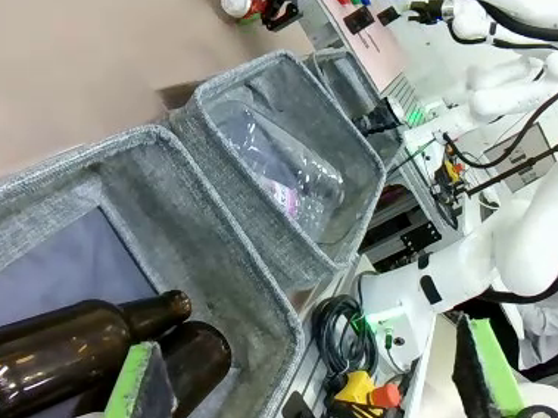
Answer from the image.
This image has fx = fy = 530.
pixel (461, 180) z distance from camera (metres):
2.461
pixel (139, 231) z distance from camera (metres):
0.438
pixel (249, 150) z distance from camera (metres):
0.666
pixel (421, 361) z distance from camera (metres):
1.073
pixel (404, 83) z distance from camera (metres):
2.790
